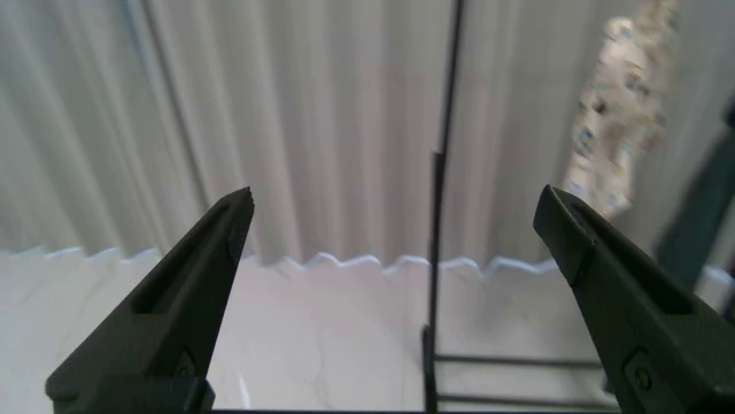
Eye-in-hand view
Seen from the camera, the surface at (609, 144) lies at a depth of 0.74 meters.
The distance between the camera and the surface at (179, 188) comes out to 1.54 meters.
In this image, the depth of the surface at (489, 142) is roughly 1.36 meters.
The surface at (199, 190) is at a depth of 1.54 meters.
